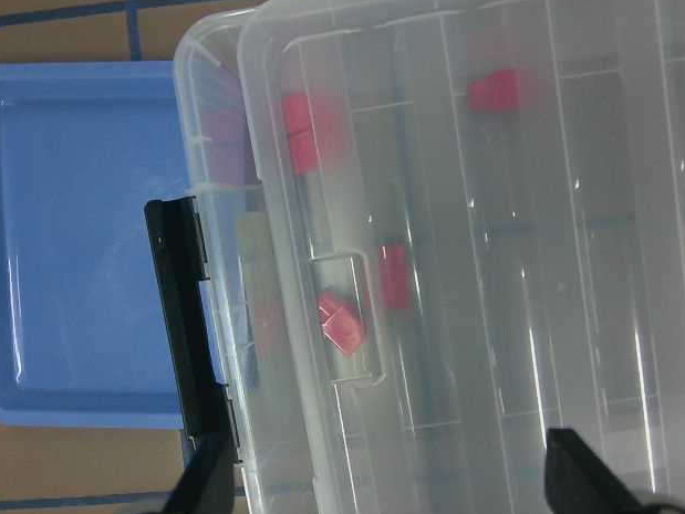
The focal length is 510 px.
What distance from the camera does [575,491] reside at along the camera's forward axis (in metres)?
0.126

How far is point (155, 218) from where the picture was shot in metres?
0.297

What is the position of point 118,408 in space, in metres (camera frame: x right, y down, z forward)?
(-0.215, 0.146, 0.496)

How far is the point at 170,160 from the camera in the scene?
48.2 centimetres

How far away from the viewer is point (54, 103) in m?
0.481

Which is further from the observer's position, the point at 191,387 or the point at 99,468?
the point at 99,468

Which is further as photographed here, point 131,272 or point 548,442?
point 131,272

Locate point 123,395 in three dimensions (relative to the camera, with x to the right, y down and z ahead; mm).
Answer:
(-215, 136, 505)

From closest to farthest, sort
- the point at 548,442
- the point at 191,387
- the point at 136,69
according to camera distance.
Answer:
the point at 548,442 < the point at 191,387 < the point at 136,69

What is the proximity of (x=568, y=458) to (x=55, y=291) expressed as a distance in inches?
19.72

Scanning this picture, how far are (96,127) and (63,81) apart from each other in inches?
1.86

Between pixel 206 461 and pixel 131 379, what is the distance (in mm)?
422

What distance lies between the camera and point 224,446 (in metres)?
0.138

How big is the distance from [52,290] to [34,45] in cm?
23.1

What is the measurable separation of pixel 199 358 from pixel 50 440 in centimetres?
32.2

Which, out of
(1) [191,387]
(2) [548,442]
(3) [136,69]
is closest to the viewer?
(2) [548,442]

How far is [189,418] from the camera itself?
303mm

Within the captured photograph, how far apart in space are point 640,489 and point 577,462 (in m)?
0.261

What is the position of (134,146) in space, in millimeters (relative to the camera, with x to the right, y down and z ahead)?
(-195, -104, 482)

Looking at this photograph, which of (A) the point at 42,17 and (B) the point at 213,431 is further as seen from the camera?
(A) the point at 42,17

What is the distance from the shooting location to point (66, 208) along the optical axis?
0.492 metres

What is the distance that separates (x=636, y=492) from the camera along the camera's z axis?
327 mm

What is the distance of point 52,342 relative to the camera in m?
0.506
